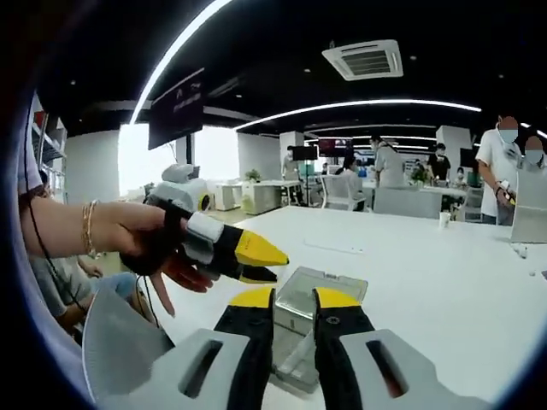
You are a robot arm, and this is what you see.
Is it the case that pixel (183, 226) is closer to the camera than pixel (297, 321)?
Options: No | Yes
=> Yes
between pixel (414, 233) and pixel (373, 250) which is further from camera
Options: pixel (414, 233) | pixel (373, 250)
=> pixel (414, 233)
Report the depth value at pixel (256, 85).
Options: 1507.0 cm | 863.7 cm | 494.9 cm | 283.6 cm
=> 283.6 cm
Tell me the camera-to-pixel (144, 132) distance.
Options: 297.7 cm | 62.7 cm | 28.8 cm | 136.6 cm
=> 297.7 cm
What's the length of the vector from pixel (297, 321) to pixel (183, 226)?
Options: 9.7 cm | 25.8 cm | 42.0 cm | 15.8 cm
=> 25.8 cm
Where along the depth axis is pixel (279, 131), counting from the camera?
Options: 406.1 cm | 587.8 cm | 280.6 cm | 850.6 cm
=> 587.8 cm
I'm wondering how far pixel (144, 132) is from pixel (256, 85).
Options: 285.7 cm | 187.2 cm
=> 285.7 cm
